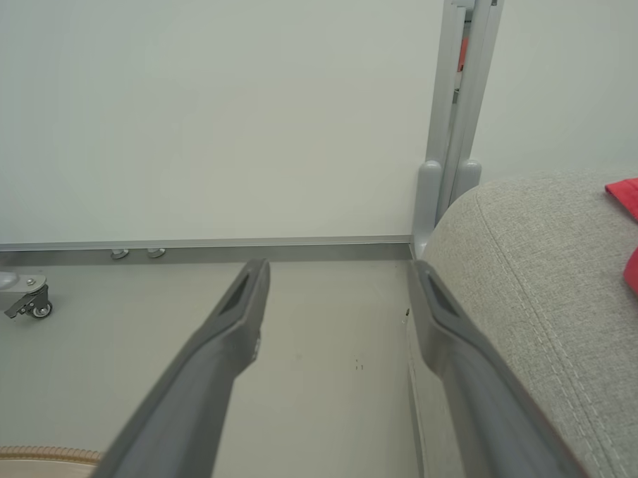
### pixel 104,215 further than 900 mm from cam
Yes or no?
no

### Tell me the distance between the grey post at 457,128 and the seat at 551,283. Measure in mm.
400 mm

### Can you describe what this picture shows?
Two dark gripper fingers reach over a pale floor toward a white panel wall with grey metal posts, with grey fabric furniture holding something red on the right and a small caster wheel on the left.

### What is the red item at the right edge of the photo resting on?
Grey fabric furniture

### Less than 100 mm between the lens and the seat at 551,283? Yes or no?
no

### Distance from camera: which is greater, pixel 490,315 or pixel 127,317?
pixel 127,317

